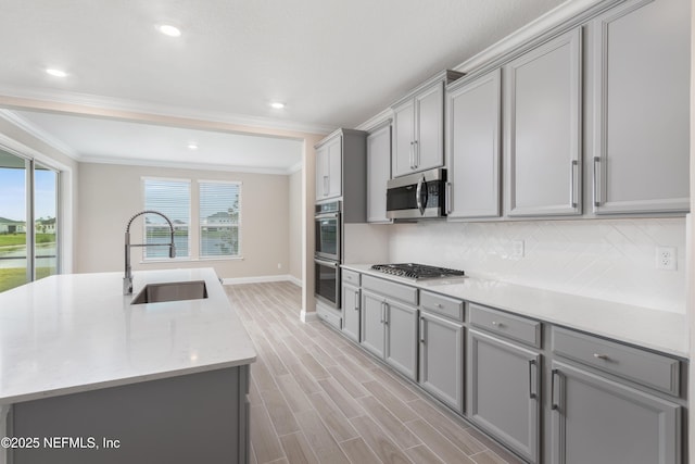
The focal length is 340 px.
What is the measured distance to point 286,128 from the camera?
14.6ft

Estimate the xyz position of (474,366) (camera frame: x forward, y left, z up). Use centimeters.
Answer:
(208, -77, -82)

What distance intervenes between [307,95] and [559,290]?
2824 mm

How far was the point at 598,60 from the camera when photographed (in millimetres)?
1662

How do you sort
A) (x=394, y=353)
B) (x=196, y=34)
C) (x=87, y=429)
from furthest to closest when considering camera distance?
1. (x=394, y=353)
2. (x=196, y=34)
3. (x=87, y=429)

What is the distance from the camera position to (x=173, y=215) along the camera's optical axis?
7.20m

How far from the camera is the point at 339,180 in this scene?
3.98 meters

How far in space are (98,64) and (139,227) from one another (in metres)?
4.84

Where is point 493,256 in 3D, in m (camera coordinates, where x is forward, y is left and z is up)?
(2.73, -1.17, -0.20)

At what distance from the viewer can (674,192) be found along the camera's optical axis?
4.56ft

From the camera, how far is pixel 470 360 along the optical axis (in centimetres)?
210

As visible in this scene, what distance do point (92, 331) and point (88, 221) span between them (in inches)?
257

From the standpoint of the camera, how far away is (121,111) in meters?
3.66

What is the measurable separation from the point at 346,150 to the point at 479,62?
166 cm

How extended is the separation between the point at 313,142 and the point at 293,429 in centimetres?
350

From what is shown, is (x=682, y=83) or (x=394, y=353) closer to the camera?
(x=682, y=83)

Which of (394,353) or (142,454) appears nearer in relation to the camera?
(142,454)

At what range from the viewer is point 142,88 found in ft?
10.8

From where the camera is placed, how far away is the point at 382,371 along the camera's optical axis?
10.0 ft

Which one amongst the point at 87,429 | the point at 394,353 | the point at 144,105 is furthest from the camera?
the point at 144,105

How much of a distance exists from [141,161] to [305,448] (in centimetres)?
677

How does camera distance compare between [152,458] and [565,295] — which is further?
[565,295]

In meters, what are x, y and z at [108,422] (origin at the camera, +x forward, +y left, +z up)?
(1.02, 0.72, -0.57)
